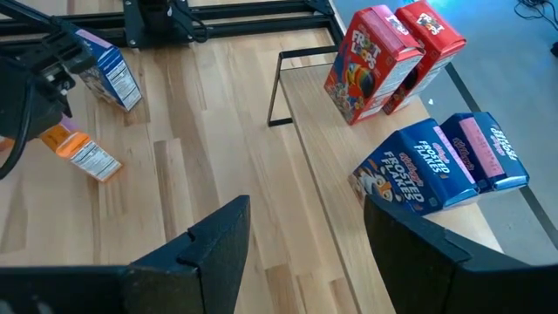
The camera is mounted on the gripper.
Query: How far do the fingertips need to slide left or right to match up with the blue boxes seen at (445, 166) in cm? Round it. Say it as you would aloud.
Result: Right: twelve centimetres
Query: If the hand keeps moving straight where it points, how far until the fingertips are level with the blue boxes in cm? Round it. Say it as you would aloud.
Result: Eleven centimetres
